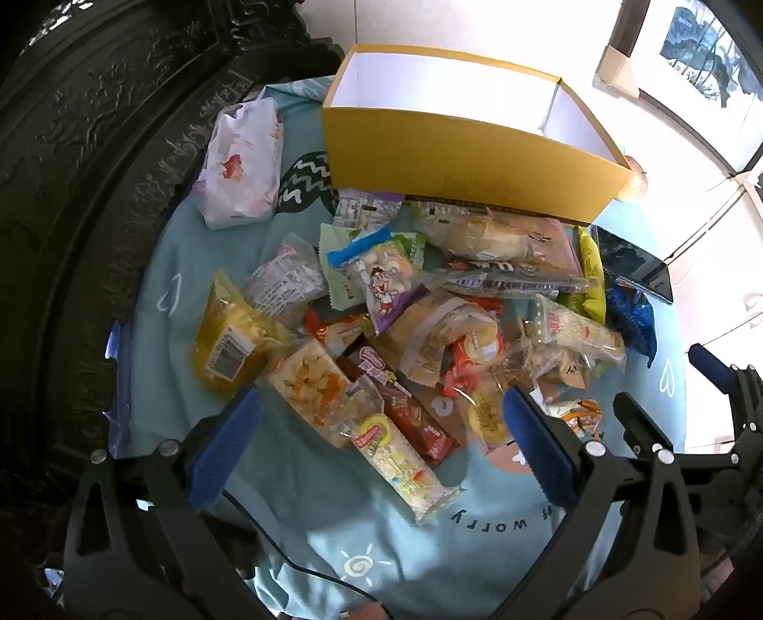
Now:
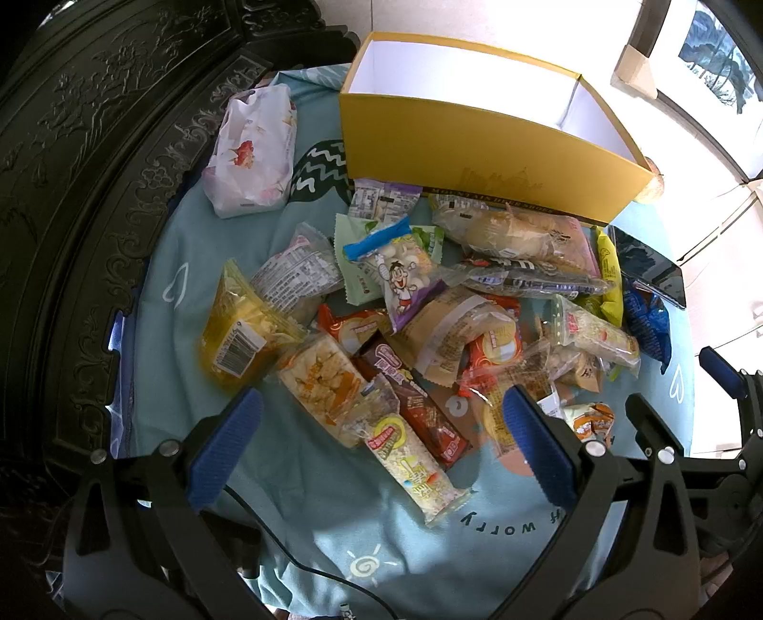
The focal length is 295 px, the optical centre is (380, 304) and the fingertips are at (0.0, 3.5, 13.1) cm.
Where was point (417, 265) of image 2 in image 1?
[398, 270]
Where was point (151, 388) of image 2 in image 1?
[148, 394]
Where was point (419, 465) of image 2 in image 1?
[406, 463]
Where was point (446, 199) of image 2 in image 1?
[427, 206]
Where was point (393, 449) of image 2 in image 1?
[379, 447]
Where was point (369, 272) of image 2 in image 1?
[351, 278]
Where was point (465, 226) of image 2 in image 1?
[445, 232]
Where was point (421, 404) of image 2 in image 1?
[406, 403]
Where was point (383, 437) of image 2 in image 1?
[369, 436]
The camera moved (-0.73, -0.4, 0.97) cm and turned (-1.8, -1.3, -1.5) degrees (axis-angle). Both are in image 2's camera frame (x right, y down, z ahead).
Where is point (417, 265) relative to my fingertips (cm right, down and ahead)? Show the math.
In image 1: (398, 270)
Lens distortion: small
With the camera's turn undone = (398, 270) rotated by (1.8, 1.3, 1.5) degrees = (406, 261)
Shift in x = 406 − 417 = -11 px
Pixels from centre = 406 − 380 = 26 px
Depth = (focal length × move right − pixels from centre × move ahead) / shift = (295 × (-0.73) − 26 × 0.97) / (-11) = (-215.35 − 25.22) / (-11) = -240.57 / (-11) = 21.9 cm
Right of the camera = (x − centre x) × depth / focal length = (417 − 380) × 21.9 / 295 = 2.7 cm
Down from the camera = (y − centre y) × depth / focal length = (265 − 304) × 21.9 / 295 = -2.9 cm
From the fingertips = (right, down, depth) − fingertips = (2.7, -2.9, 21.9) − (0.0, 3.5, 13.1) = (2.7, -6.4, 8.8) cm
Between the fingers? no
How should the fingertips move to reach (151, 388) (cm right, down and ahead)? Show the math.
In image 1: (148, 394)
Lens distortion: too large to triangulate
Depth ≈ 21.2 cm
Right of the camera ≈ -22.1 cm
Down from the camera ≈ 8.1 cm
From the fingertips = (right, down, depth) − fingertips = (-22.1, 8.1, 21.2) − (0.0, 3.5, 13.1) = (-22.1, 4.6, 8.1) cm
Between the fingers? no
